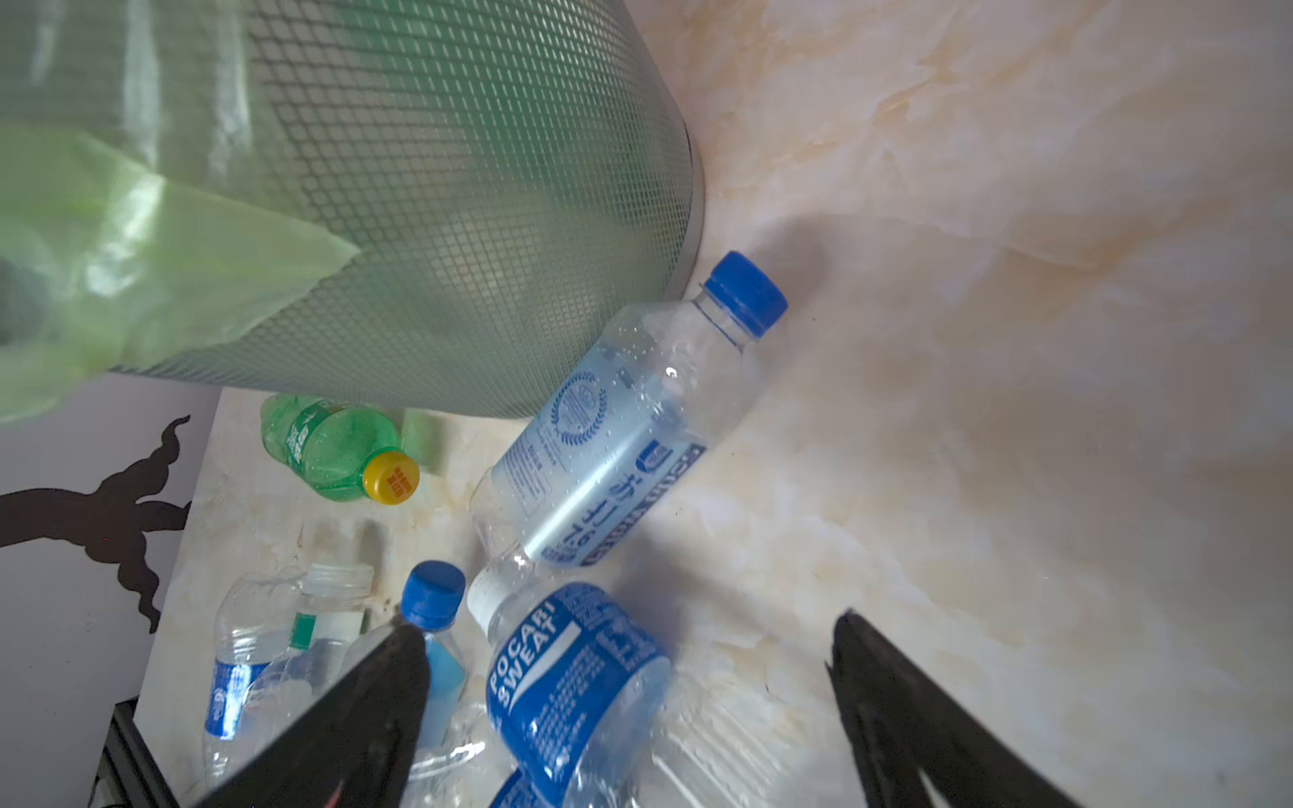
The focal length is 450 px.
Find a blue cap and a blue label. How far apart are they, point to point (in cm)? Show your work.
Blue cap: at (738, 284), depth ≈ 17.5 cm
Blue label: at (576, 649), depth ≈ 16.7 cm
Offset in the image plane ≈ 14.2 cm
Depth offset = 17.5 − 16.7 = 0.8 cm
Total distance = √(offset in the image plane² + depth offset²) = √(14.2² + 0.8²) = 14.2 cm
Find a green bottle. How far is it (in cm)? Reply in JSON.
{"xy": [334, 442], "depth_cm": 29.3}
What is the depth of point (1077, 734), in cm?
13.3
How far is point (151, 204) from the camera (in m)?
0.084
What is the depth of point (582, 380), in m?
0.187
